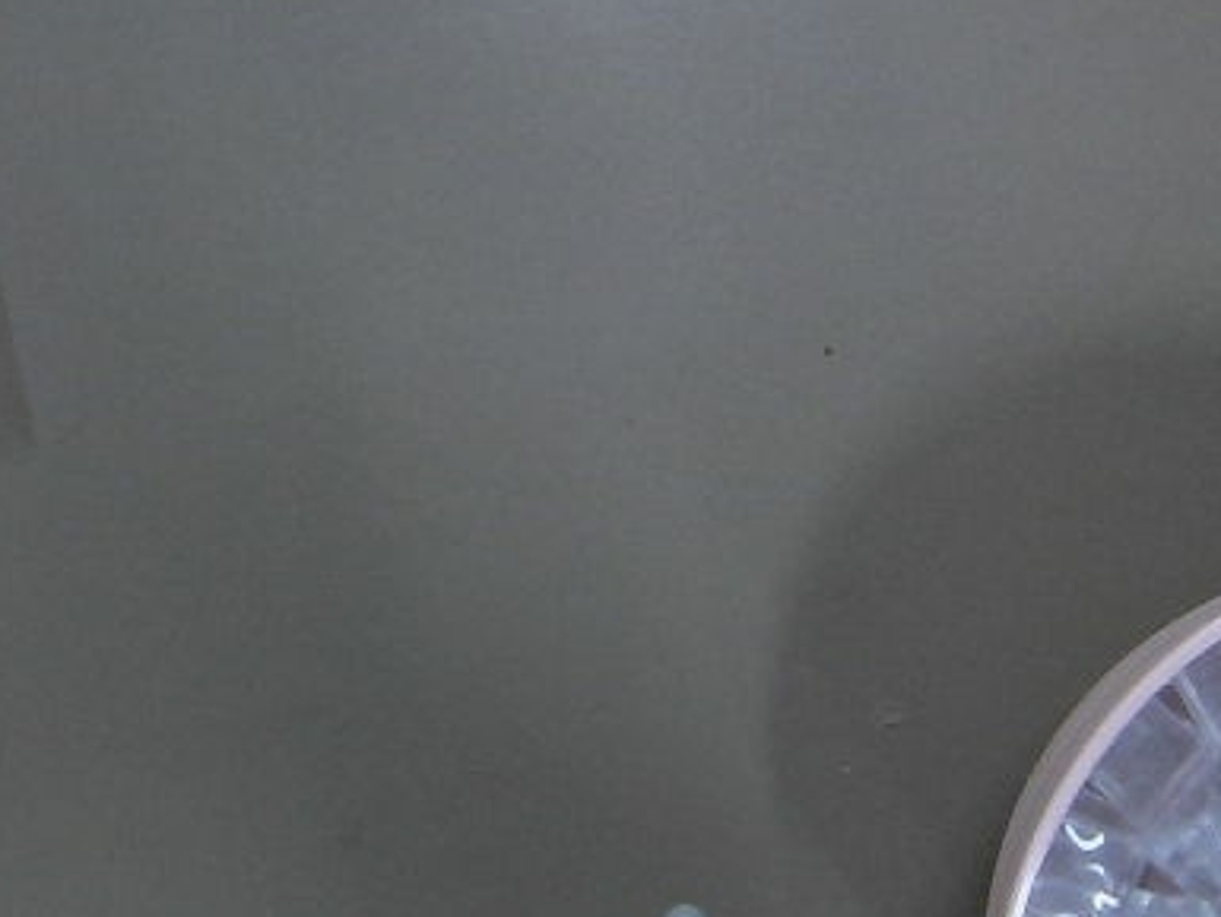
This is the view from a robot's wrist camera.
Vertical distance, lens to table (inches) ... 15.1
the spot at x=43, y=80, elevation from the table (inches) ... 0.0
